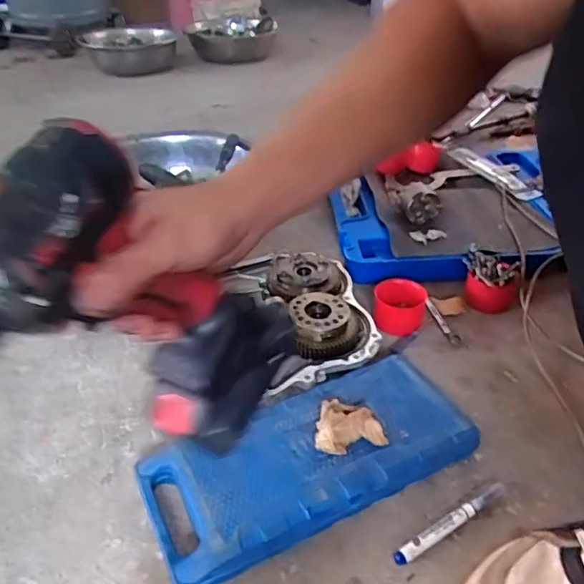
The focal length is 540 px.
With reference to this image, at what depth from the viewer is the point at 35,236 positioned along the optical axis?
253mm

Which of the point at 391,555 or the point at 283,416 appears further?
the point at 283,416

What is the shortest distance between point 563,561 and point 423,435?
16.0cm

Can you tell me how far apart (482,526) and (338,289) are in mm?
344

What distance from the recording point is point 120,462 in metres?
0.559

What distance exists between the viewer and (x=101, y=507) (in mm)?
519

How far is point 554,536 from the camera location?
437mm

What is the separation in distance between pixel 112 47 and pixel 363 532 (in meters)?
1.645

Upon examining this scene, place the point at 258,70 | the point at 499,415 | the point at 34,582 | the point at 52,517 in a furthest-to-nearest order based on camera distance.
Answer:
the point at 258,70 > the point at 499,415 > the point at 52,517 > the point at 34,582

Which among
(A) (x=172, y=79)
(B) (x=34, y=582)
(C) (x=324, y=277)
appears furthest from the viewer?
(A) (x=172, y=79)

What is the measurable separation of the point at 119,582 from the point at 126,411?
19.6 cm

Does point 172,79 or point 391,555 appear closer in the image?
point 391,555

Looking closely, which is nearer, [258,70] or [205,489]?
[205,489]

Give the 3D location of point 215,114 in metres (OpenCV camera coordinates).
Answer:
(-0.232, -0.541, 1.657)

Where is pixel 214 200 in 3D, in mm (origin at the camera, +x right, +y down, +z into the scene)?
(-45, -53, 318)

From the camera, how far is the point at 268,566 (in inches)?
18.40

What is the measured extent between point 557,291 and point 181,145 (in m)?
0.721

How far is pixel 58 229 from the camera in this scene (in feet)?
0.848

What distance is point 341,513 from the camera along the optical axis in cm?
48.8

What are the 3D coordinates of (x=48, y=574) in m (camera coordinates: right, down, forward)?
(-0.207, 0.240, 0.464)

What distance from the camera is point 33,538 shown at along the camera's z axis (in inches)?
19.37

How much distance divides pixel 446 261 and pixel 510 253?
0.096 meters

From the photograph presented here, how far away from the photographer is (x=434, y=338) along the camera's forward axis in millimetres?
730
